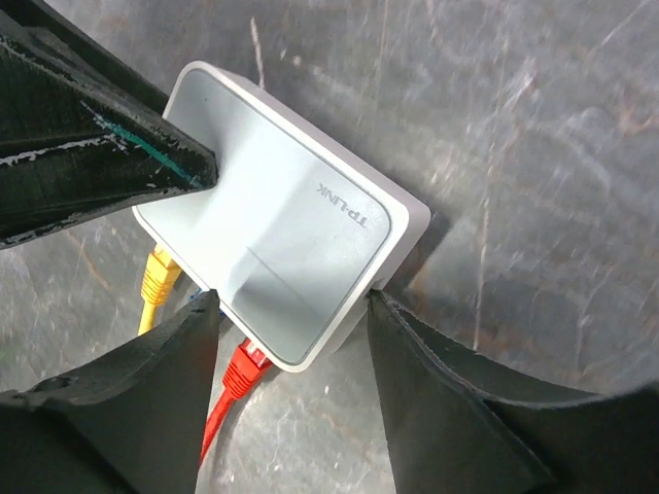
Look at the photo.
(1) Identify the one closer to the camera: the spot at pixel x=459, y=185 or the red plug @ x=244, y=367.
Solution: spot at pixel x=459, y=185
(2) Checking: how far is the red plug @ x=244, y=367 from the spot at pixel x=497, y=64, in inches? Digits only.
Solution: 5.2
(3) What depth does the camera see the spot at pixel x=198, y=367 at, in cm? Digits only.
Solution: 11.3
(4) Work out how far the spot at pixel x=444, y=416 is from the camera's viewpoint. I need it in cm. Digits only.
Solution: 7.4
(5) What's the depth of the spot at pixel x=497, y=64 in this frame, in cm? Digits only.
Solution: 13.1
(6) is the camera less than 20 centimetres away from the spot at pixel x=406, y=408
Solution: Yep
